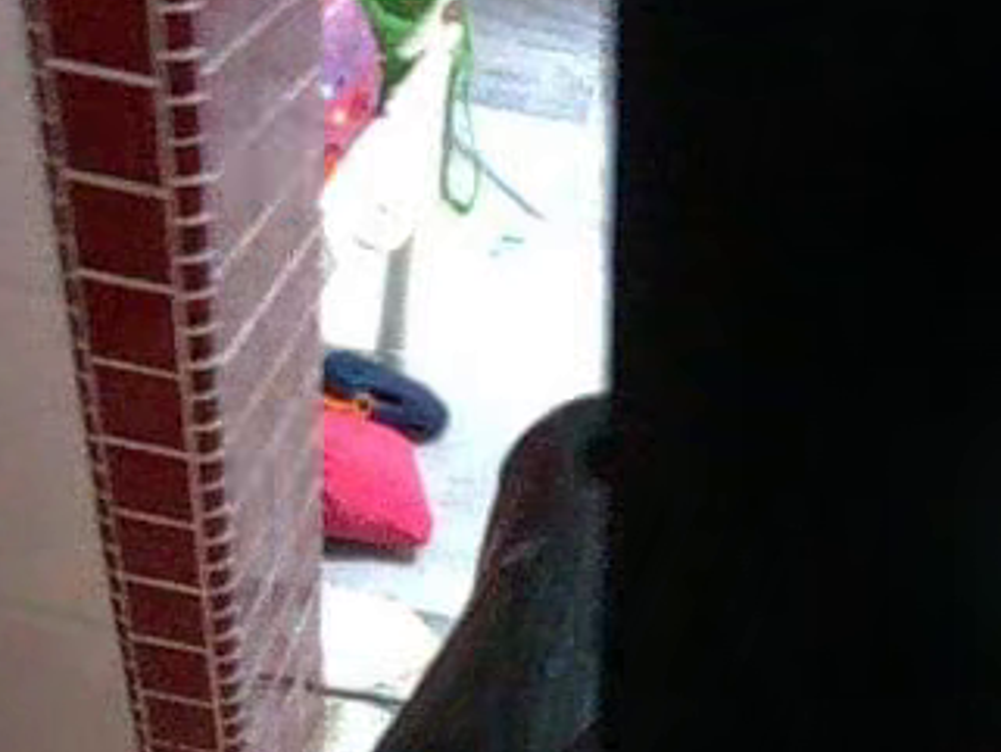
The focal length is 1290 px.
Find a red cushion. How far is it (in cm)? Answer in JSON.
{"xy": [369, 494], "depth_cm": 112.8}
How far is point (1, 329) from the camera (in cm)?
58.5
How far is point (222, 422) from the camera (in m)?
0.617
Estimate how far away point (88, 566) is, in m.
0.686
